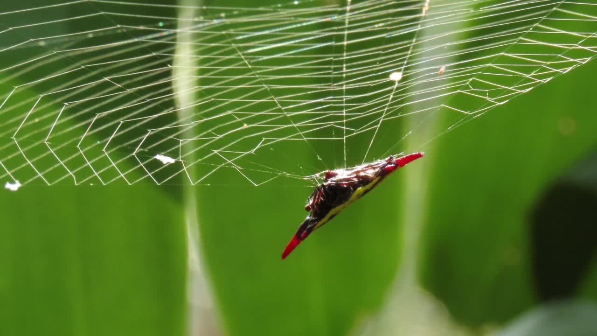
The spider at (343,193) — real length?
0.013 m.
